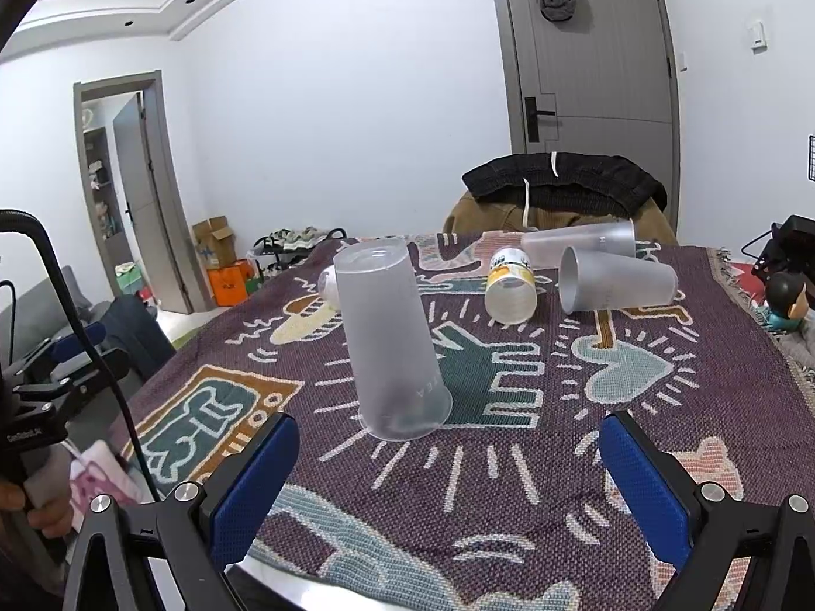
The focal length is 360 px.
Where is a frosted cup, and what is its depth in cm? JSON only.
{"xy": [405, 399], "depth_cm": 27.9}
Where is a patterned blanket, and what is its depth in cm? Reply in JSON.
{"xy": [499, 520], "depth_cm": 21.2}
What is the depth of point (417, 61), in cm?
155.1
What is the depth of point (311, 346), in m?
0.441
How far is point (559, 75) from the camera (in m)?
1.432
